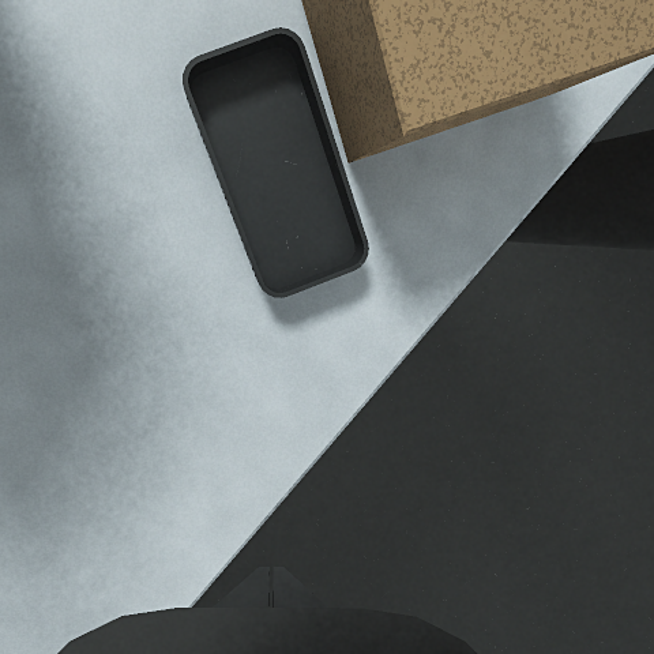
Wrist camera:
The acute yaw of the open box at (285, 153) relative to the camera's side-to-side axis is 71°.
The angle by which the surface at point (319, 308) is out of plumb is 90°.
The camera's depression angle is 74°.
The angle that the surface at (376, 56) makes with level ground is 89°.
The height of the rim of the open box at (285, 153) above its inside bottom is 1.1 cm.
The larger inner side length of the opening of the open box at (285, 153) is 6.8 cm.
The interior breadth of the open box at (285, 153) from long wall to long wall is 3.3 cm.
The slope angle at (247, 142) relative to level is 0°.
